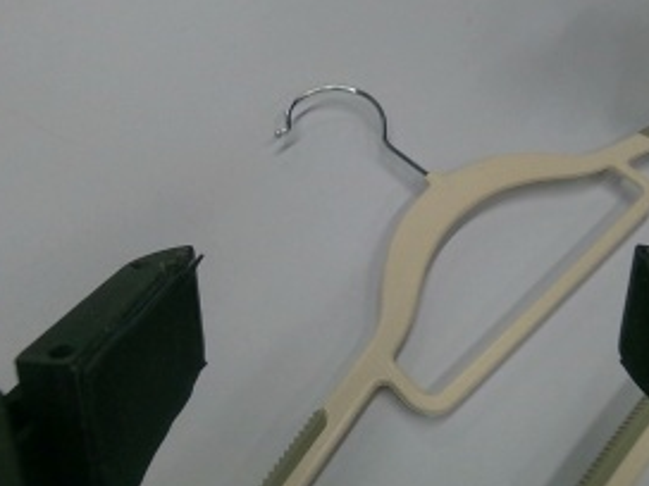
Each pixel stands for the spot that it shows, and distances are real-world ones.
The distance separating the spot at [63, 268] and the spot at [571, 360] is roughly 19.9cm.
Between the spot at [635, 217] and the spot at [573, 370], the one lying at greater depth is the spot at [635, 217].
The spot at [571, 360] appears at a camera distance of 18.8cm.
